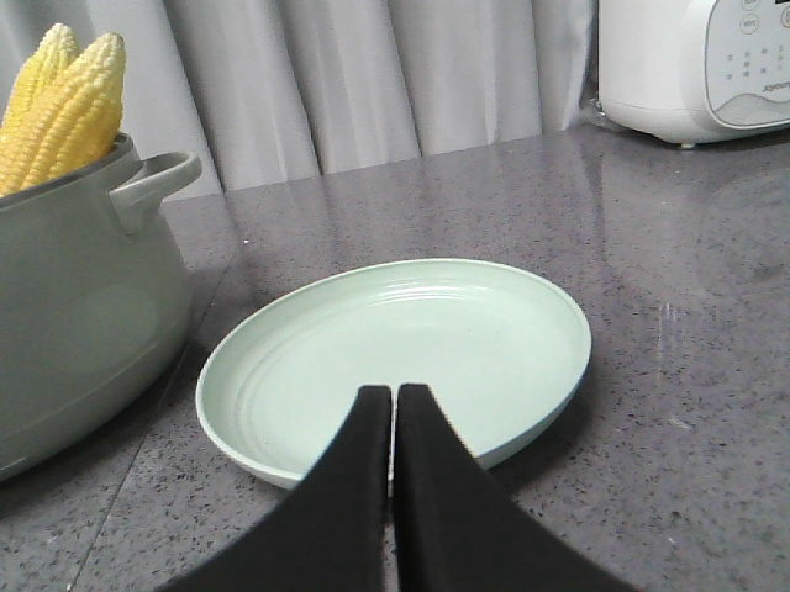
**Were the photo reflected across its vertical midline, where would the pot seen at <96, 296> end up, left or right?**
Right

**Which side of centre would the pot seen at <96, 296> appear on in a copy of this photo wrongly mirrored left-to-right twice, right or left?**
Left

